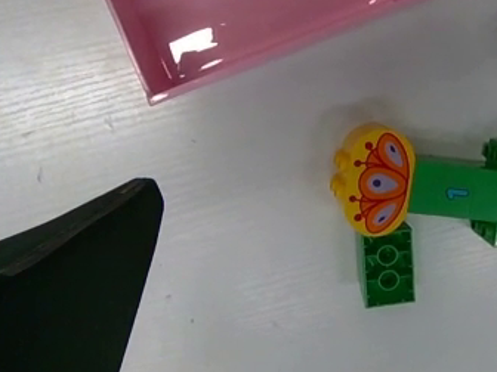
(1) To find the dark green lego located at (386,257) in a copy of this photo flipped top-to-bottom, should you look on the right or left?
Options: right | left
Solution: right
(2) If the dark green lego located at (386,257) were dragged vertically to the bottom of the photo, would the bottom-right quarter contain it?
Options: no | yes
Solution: yes
